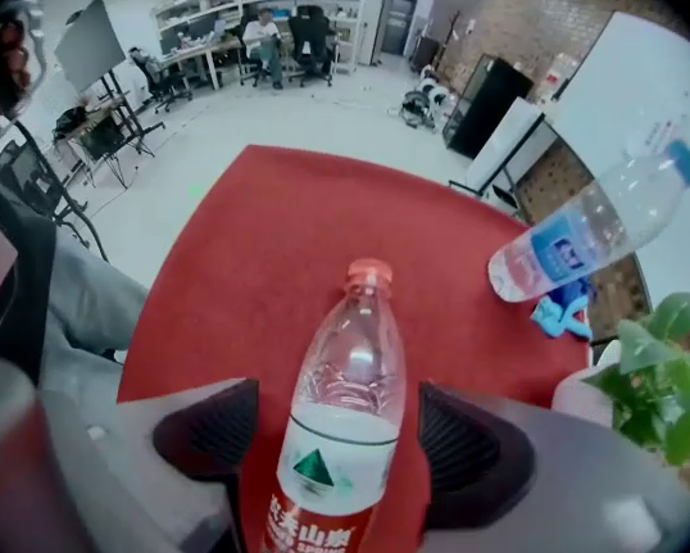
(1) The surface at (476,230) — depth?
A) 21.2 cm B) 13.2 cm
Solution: A)
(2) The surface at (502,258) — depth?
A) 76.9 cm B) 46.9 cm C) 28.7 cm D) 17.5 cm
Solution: D)
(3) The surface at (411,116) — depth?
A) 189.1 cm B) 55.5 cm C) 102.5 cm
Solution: A)
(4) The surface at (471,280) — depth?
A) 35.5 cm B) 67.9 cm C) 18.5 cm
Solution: C)
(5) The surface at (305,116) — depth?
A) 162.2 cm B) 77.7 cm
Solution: A)
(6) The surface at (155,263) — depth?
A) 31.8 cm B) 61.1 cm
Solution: B)
